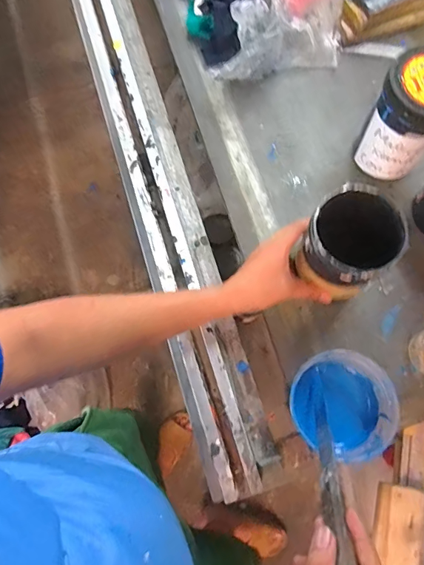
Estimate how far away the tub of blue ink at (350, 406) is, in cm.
54.4
